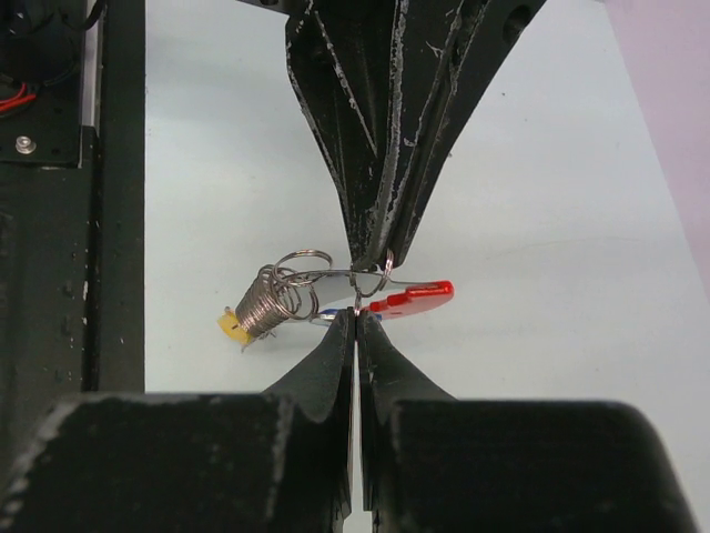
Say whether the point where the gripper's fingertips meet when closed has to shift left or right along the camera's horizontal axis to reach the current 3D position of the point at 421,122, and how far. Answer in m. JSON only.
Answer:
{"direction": "right", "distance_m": 0.019}

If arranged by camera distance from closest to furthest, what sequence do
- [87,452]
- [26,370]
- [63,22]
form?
[87,452] → [26,370] → [63,22]

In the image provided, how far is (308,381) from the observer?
86mm

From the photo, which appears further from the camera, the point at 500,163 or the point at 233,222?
the point at 500,163

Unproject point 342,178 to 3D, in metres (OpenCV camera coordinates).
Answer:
(-0.006, -0.031, 0.149)

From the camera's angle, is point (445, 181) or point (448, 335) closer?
point (448, 335)

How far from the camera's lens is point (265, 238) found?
0.411 metres

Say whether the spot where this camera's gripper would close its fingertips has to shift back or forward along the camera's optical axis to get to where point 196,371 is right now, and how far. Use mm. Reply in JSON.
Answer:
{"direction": "forward", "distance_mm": 209}

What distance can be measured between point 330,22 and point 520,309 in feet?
1.368

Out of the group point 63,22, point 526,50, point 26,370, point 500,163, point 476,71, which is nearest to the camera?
point 476,71

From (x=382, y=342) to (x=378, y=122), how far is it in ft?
0.214

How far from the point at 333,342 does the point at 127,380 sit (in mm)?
301

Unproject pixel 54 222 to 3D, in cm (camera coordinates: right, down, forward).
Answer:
(-25.0, -3.8, 35.1)

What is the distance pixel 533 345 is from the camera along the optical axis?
47.6cm

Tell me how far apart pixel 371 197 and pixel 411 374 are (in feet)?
0.216

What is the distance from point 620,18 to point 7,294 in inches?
34.99

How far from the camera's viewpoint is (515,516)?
0.029 meters

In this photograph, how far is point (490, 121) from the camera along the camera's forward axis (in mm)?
555

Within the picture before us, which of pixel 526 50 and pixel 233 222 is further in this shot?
pixel 526 50

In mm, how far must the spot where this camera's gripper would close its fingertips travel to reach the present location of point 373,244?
27

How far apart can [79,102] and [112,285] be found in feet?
0.556

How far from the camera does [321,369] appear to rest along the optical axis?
0.093 m

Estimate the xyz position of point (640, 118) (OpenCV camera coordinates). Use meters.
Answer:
(0.432, -0.232, 0.660)

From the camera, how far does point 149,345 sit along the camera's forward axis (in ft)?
1.154

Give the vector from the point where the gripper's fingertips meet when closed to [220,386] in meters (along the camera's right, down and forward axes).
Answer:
(-0.116, 0.081, 0.212)

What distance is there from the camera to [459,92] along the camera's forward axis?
0.408ft

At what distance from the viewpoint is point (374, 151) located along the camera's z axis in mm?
134
